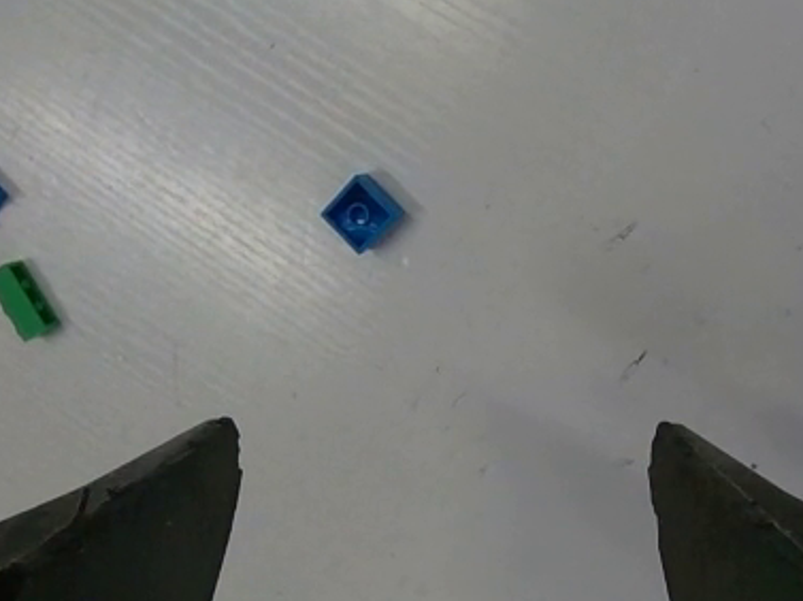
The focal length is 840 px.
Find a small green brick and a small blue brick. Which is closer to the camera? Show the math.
Small green brick: at (11, 282), depth ≈ 26.2 cm
Small blue brick: at (365, 212), depth ≈ 23.3 cm
Comparison: 23.3 < 26.2
Closer: small blue brick
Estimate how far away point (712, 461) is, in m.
0.120
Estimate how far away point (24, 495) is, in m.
0.288
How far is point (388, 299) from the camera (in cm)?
24.5
